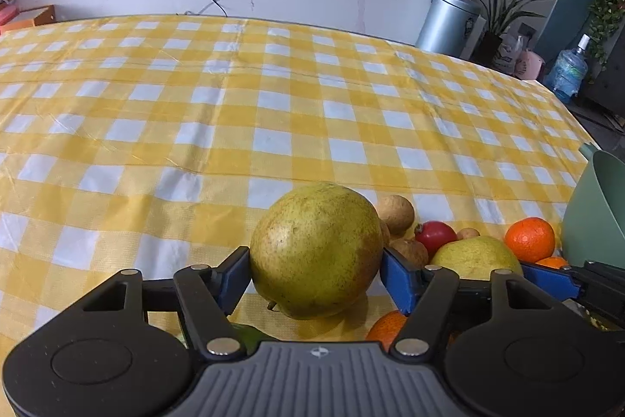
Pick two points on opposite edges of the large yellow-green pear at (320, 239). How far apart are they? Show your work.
Real size ~ 6.2 cm
Opposite edges: (287, 315), (344, 186)
Size in the image = sqrt((344 - 287)**2 + (315 - 186)**2) = 141 px
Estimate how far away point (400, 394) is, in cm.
4.6
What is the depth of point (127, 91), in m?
0.261
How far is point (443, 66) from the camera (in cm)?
46.1
